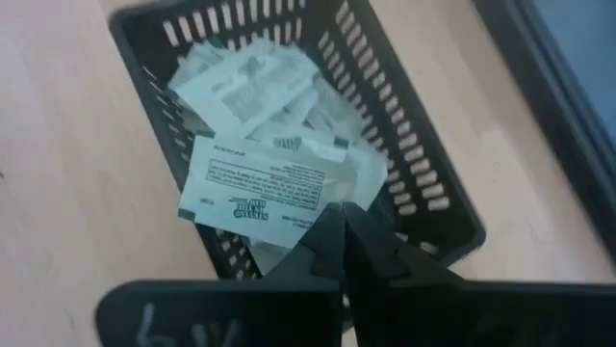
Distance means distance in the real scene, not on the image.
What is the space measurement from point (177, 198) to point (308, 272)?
0.129 metres

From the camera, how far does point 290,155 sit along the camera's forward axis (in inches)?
5.34

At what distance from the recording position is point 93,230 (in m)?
0.159

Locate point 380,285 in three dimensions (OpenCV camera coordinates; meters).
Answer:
(0.015, 0.023, 0.063)

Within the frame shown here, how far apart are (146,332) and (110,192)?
153 millimetres

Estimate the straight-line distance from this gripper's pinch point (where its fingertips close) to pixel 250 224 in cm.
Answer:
3.8

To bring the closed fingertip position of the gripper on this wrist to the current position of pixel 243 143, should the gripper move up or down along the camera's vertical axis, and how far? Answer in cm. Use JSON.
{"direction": "up", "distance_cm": 3.1}

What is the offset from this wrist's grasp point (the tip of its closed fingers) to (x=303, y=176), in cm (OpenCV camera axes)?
(-1.2, -1.7, 2.5)

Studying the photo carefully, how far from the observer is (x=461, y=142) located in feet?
0.688

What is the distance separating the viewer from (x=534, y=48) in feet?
0.697

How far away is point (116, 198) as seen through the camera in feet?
0.536

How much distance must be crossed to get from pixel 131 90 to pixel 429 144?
161mm

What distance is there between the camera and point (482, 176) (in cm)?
20.9

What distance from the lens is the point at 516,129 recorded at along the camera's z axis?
0.220 m

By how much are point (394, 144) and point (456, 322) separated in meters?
0.137

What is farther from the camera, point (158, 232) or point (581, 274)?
point (581, 274)

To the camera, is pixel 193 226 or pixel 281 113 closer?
pixel 281 113

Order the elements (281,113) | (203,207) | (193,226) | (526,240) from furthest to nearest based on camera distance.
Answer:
(526,240)
(193,226)
(281,113)
(203,207)

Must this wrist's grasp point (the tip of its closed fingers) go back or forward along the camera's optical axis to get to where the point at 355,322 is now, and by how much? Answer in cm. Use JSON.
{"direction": "back", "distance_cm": 2.6}

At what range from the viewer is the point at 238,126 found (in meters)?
0.138

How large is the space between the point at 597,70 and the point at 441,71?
0.124 metres

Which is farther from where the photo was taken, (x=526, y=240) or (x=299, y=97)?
(x=526, y=240)

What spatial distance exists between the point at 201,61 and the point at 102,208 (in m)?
0.092

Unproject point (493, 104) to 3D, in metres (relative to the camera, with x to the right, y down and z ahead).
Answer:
(0.132, -0.049, 0.220)

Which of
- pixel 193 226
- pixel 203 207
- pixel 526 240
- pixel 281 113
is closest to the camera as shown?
pixel 203 207

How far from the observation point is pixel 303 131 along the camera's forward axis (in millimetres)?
141

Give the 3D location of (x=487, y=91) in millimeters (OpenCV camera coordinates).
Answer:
(128, -58, 221)
